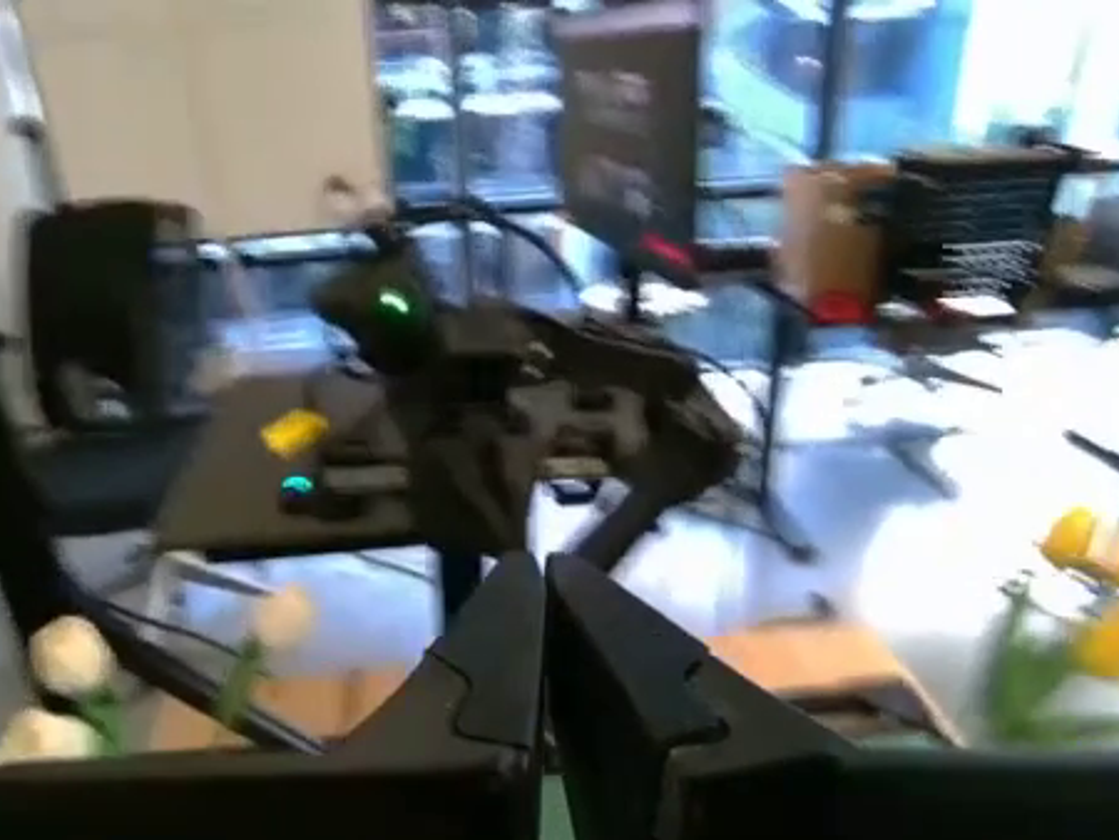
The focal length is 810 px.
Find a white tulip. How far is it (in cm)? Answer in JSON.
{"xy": [70, 654], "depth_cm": 41.0}
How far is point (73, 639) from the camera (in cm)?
41.4
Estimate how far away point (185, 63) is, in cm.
272.6
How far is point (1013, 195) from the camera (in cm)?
199.7
